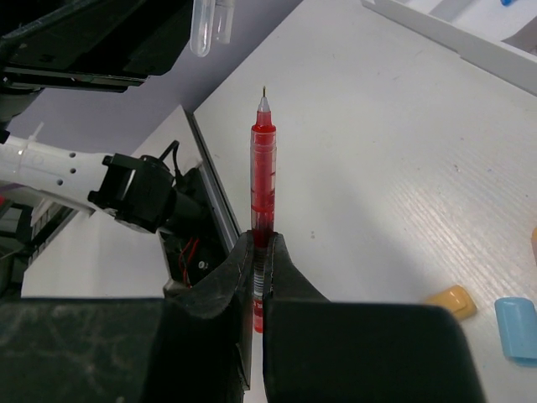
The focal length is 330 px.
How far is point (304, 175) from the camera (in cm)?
41.4
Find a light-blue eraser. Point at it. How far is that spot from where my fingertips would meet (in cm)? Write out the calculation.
Where the fingertips would meet: pixel (262, 241), depth ≈ 14.9 cm
Light-blue eraser: pixel (515, 311), depth ≈ 23.0 cm
Forward = object depth − fingertip depth = 23.0 − 14.9 = 8.1 cm
Right of the fingertips ≈ 17.5 cm
Down from the fingertips ≈ 6.0 cm
Distance = √(forward² + right² + down²) = √(8.1² + 17.5² + 6.0²) = 20.2 cm
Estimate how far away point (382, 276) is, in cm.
30.8
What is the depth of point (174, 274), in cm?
47.9
